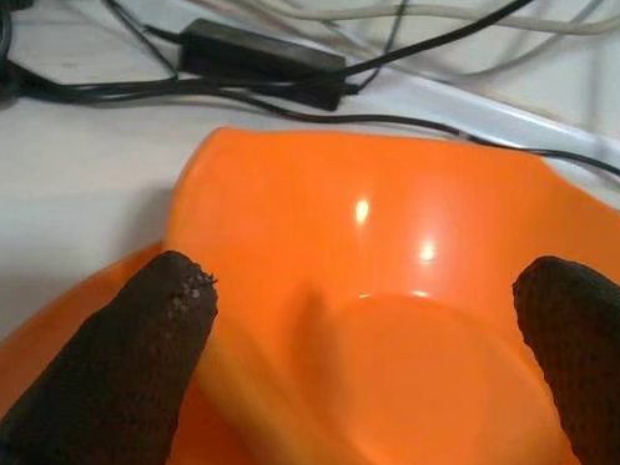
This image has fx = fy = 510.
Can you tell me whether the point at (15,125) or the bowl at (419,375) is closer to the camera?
the bowl at (419,375)
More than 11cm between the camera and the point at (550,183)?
yes
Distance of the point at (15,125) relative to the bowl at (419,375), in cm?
25.0cm
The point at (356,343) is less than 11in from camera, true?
yes
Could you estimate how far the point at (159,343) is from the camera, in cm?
7.6cm
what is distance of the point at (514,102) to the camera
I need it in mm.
443mm
